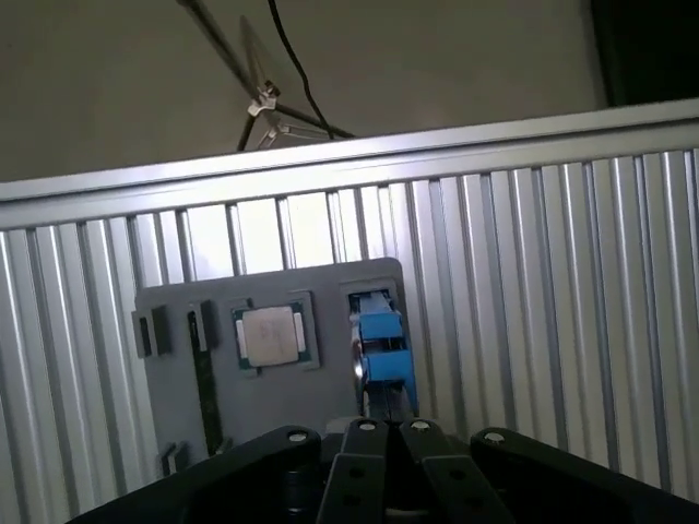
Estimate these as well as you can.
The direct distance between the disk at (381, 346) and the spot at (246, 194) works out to 20 centimetres.
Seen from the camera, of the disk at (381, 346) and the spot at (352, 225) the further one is the spot at (352, 225).
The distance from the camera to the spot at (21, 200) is 34 centimetres.
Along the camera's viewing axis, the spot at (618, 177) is 35 centimetres out.
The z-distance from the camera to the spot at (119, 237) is 34 centimetres.
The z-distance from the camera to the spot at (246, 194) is 34 centimetres.
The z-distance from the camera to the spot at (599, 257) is 35 centimetres.
